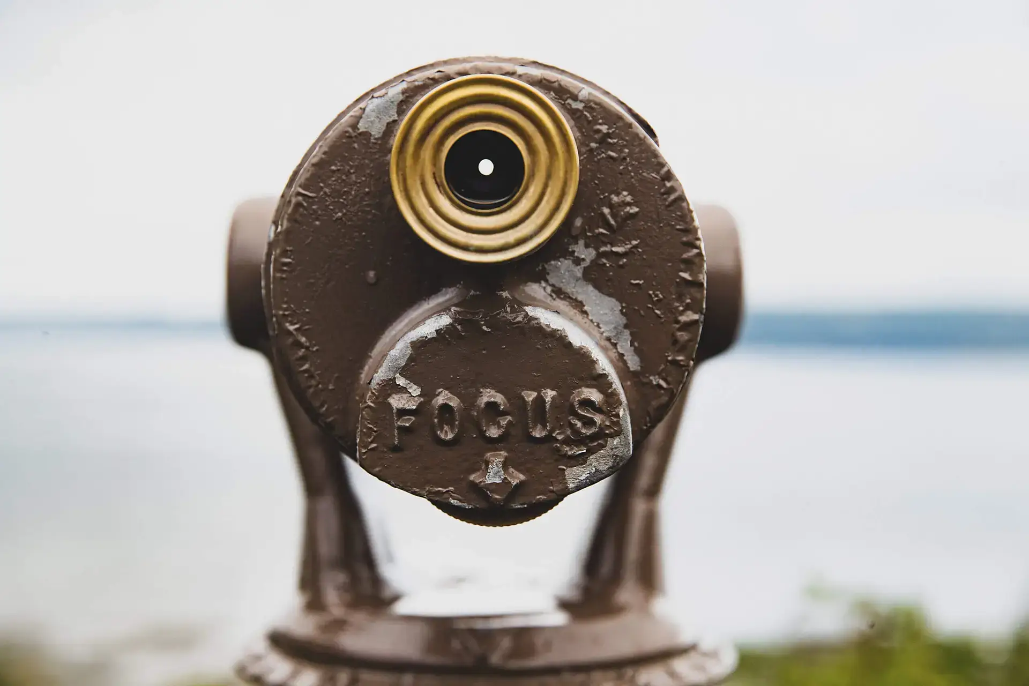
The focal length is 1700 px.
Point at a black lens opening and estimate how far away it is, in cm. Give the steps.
Location: (475, 168)
Endpoints: (455, 142), (514, 196)
Size in pixels = sqrt((514 - 455)**2 + (196 - 142)**2) = 80 px
True size ~ 2.8 cm
Distance = focal length * true size / size in pixels = 1700 * 2.8 / 80 = 59.5 cm
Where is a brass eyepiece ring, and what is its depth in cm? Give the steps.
Location: (501, 119)
Endpoints: (427, 92), (540, 245)
Size in pixels = sqrt((540 - 427)**2 + (245 - 92)**2) = 190 px
True size ~ 6.4 cm
Distance = focal length * true size / size in pixels = 1700 * 6.4 / 190 = 57.3 cm
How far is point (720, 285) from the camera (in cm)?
69.9
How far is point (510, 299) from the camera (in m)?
0.607
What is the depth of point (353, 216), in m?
0.612
